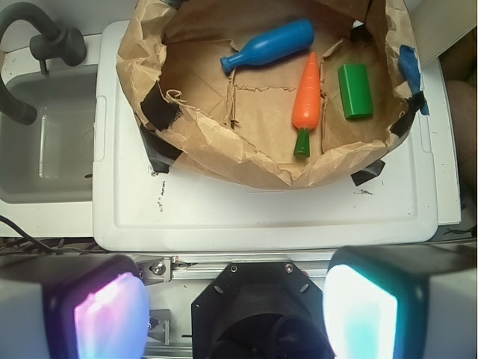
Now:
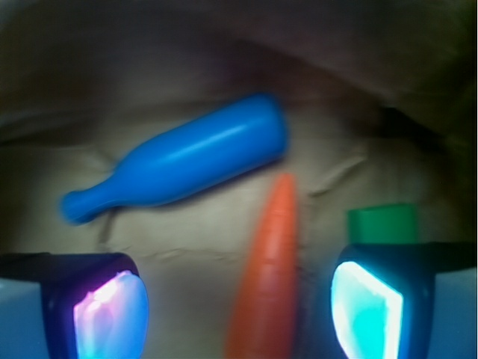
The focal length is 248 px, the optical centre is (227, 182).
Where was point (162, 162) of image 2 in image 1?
[266, 41]
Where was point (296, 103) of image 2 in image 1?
[314, 27]
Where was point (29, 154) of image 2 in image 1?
[191, 48]
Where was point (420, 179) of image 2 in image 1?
[368, 56]
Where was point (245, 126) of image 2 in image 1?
[297, 29]
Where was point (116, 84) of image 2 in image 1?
[240, 15]
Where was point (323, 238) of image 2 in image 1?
[328, 80]
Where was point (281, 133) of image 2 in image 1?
[310, 32]
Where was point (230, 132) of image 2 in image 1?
[291, 31]
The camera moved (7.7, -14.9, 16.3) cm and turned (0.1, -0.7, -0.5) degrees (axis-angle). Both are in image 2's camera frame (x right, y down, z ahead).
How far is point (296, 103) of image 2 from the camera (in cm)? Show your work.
Match in image 1: (314, 27)
Lens distortion: too large to triangulate
Depth ~ 13.1 cm
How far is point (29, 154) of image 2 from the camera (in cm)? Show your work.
Match in image 1: (191, 48)
Lens distortion: too large to triangulate
Depth ~ 13.7 cm
